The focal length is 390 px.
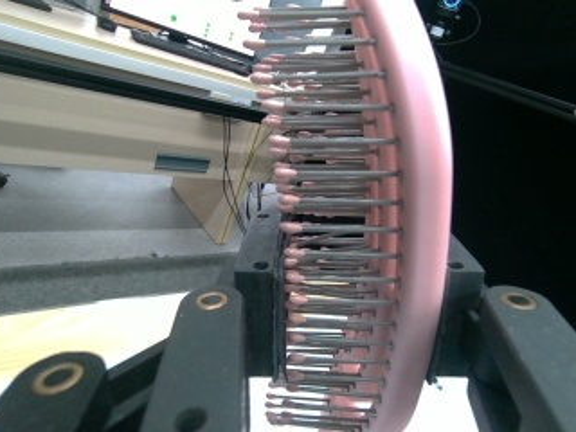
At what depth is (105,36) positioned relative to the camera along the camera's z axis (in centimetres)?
117.9

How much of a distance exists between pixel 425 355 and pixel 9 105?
4.439ft

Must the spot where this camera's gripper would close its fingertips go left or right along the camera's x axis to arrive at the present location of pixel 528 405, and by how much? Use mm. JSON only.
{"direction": "right", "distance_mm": 22}

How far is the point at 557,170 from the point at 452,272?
3.757ft

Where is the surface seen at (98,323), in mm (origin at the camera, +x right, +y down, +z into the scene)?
(-199, 112, 412)

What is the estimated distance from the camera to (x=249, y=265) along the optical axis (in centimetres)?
8.3

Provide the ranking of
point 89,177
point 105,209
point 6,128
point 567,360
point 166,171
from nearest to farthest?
point 567,360
point 6,128
point 166,171
point 105,209
point 89,177

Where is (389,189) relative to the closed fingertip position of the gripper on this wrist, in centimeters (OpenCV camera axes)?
(0.6, -1.1, -3.9)

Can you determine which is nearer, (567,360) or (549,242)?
(567,360)

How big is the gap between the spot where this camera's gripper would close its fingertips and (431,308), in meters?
0.042

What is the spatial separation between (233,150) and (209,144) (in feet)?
0.338

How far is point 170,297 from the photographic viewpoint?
1.597 feet

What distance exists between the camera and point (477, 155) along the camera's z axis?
1.210 m

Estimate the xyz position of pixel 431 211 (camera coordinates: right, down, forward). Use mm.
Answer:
(26, -1, 70)

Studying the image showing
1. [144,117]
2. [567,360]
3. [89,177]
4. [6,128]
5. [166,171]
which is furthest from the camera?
[89,177]

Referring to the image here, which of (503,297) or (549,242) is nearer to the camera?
(503,297)

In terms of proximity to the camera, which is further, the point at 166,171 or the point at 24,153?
the point at 166,171

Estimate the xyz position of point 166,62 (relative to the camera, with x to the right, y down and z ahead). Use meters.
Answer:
(-0.378, -0.480, 1.218)

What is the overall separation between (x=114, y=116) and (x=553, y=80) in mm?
1291

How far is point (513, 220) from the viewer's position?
43.48 inches

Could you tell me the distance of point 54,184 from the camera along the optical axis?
174.8 centimetres

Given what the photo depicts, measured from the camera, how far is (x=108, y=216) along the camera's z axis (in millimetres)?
1674

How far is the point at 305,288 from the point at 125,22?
62.79 inches

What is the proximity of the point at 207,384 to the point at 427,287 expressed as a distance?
0.043 meters

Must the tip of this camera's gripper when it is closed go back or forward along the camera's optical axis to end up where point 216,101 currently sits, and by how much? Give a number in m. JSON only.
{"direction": "forward", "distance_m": 0.952}

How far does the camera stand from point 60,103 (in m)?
1.168

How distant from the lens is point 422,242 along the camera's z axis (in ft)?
0.234
